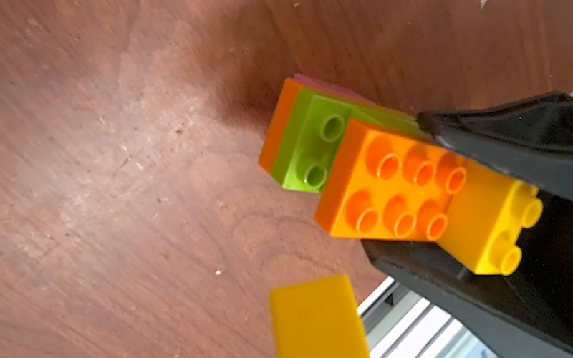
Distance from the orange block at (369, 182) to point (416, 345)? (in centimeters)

~21.3 centimeters.

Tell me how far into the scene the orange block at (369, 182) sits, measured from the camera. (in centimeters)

~13.7 centimeters.

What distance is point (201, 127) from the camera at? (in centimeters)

~18.5 centimeters.

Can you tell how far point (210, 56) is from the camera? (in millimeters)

~174 millimeters.

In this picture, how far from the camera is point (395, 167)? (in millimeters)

~137 millimeters.

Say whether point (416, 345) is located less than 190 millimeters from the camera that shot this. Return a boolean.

False

